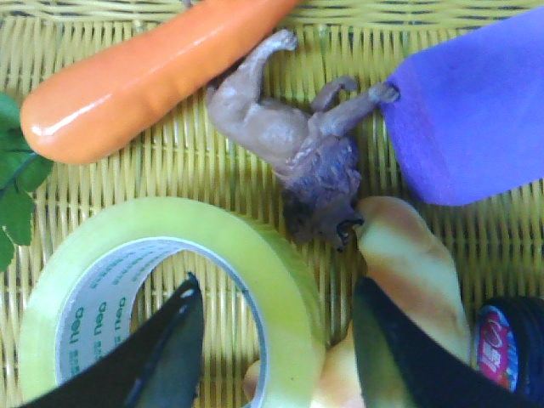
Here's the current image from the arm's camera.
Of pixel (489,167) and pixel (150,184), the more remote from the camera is pixel (150,184).
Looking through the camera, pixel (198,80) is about 0.186 meters away.
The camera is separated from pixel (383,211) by 0.189 meters.
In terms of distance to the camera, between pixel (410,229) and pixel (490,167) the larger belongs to pixel (410,229).
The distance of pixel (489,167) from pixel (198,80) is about 0.124 meters.
